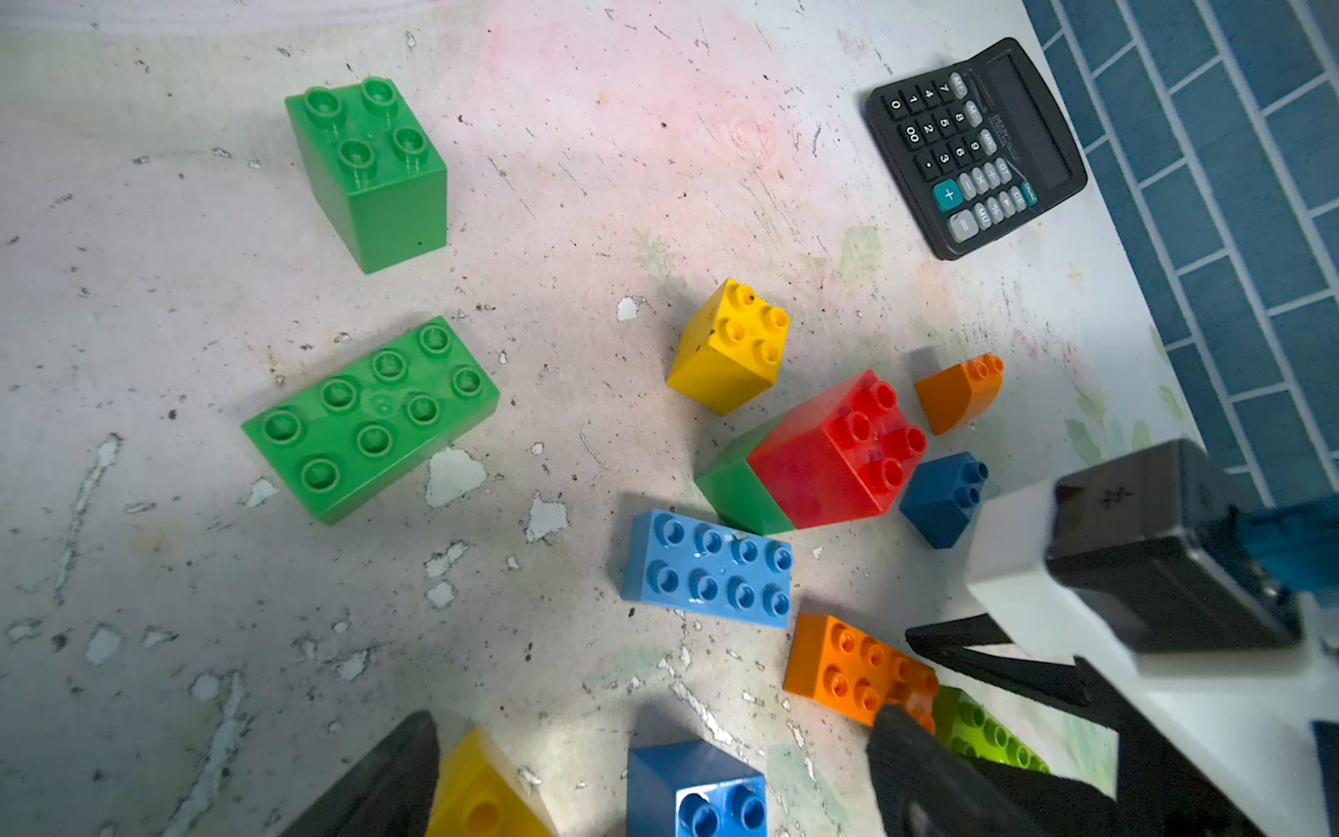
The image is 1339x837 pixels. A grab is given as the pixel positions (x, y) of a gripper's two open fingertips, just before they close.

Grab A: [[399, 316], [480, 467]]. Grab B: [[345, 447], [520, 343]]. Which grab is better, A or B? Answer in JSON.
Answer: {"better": "A", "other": "finger_hits_object"}

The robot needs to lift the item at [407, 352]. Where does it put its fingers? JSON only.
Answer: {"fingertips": [[335, 352], [442, 491]]}

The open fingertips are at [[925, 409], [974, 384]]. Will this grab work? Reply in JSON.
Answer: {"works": true}

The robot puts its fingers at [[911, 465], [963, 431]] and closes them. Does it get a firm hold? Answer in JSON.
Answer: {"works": false, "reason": "slips"}

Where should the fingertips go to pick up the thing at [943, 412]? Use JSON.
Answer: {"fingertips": [[927, 350], [971, 444]]}

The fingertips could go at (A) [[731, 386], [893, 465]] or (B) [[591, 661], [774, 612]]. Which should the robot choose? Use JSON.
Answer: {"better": "A", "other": "slips"}

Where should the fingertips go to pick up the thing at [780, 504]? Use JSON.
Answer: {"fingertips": [[798, 355], [816, 568]]}

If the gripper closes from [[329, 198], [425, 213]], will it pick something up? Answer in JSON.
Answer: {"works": false, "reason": "too_narrow"}

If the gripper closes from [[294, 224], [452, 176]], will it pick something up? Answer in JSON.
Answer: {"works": true}

